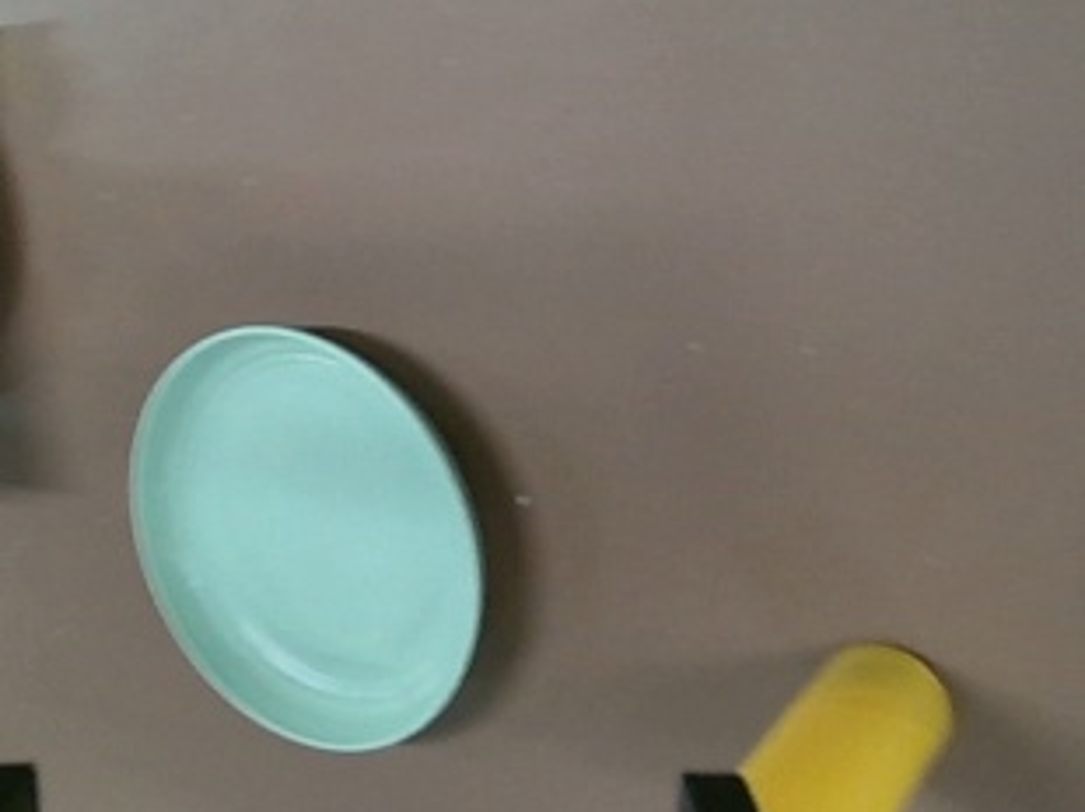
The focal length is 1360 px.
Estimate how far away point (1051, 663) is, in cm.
45.5
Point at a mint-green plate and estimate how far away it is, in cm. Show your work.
Position in the image: (302, 526)
Endpoints: (207, 339), (406, 737)
Size in pixels = sqrt((406 - 207)**2 + (737 - 339)**2) = 445 px
True size ~ 19.9 cm
Depth = focal length * true size / size in pixels = 1360 * 19.9 / 445 = 60.8 cm
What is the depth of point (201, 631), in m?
0.66
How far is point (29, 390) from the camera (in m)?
0.73
